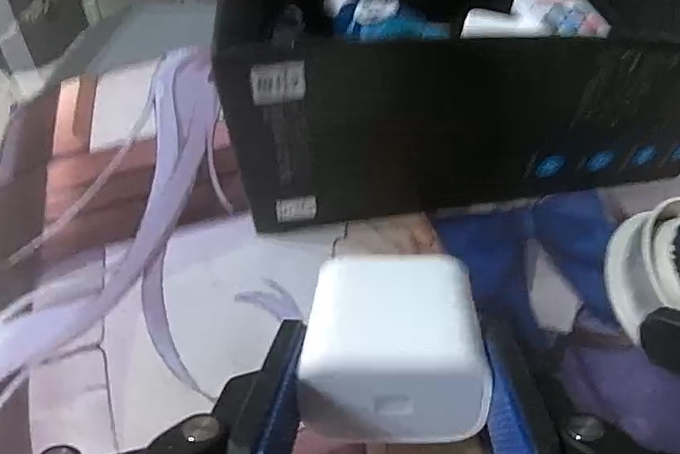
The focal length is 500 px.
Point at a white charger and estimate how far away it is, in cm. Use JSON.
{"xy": [391, 358], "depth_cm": 9.9}
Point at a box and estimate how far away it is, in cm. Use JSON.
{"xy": [342, 131], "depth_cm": 13.2}
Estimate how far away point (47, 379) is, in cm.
12.4
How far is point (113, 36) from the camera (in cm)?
23.6
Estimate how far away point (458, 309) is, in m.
0.108
